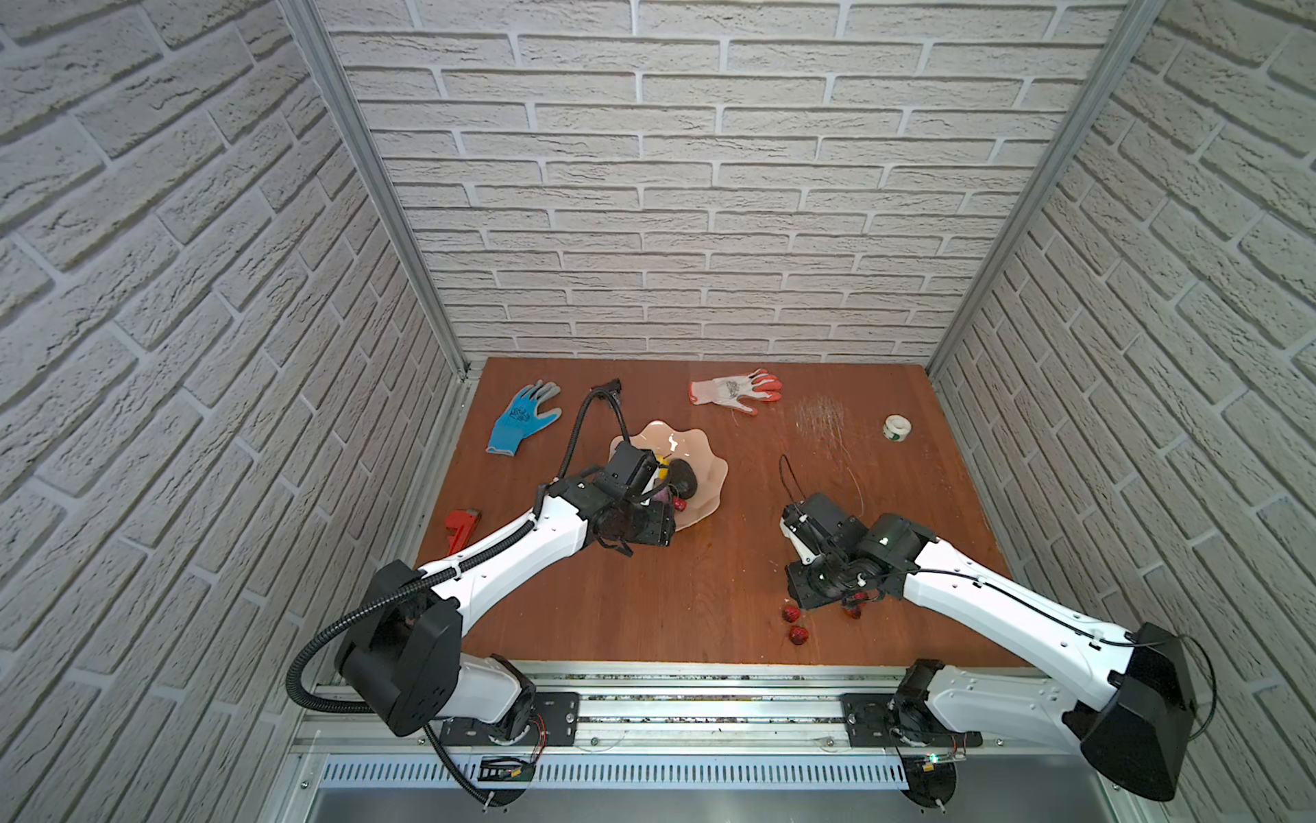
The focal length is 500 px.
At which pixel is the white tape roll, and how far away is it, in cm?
(897, 428), 110.1 cm
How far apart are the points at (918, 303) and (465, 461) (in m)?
1.081
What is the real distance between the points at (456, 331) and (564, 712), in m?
0.865
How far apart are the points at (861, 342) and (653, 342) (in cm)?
51.8
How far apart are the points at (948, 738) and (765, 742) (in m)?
0.273
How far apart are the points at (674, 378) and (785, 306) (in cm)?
31.6
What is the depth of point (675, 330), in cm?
120.4
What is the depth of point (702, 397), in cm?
117.3
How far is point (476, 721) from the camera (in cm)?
60.3
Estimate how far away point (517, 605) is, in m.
0.865
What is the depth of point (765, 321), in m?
1.203
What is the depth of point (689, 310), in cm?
115.9
